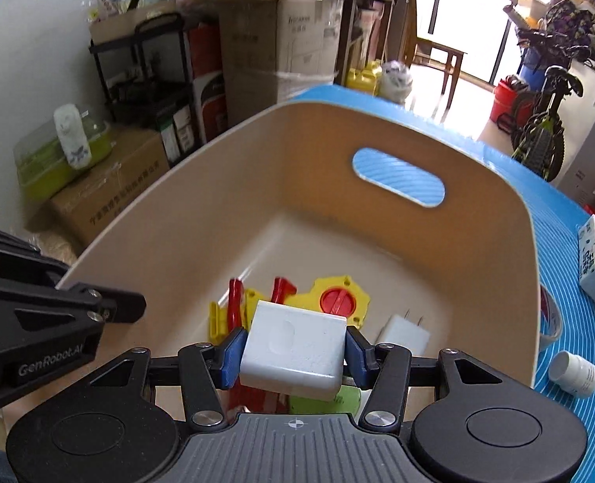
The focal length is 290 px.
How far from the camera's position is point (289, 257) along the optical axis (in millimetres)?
261

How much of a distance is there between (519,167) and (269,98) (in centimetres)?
77.0

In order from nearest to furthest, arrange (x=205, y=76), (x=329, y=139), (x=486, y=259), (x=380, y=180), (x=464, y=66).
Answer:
(x=486, y=259) → (x=329, y=139) → (x=380, y=180) → (x=205, y=76) → (x=464, y=66)

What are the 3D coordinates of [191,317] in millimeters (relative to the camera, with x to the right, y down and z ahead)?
(-81, 57, 208)

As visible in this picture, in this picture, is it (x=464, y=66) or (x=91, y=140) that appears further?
(x=464, y=66)

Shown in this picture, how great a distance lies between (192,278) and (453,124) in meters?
1.83

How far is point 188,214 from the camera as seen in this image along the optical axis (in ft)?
0.57

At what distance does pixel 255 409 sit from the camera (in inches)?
6.28

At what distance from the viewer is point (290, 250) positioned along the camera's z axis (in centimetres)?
26.6

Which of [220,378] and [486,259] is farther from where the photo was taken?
[486,259]

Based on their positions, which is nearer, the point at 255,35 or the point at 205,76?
the point at 255,35

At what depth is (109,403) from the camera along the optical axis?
52 mm

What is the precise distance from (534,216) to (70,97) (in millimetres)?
1348

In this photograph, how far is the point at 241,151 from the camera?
0.19 m

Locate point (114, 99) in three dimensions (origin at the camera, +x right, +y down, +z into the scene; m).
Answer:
(-0.679, -0.553, 0.852)

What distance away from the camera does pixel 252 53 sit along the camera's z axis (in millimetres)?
790

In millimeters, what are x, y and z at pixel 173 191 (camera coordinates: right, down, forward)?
(-70, -29, 154)

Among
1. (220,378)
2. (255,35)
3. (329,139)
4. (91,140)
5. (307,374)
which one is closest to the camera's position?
(220,378)

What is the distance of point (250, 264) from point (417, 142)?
0.556 feet

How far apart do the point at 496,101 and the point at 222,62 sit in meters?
1.88

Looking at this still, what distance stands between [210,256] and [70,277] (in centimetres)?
11.4

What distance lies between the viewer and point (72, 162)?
0.61 metres

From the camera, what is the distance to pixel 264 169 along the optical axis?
0.23m
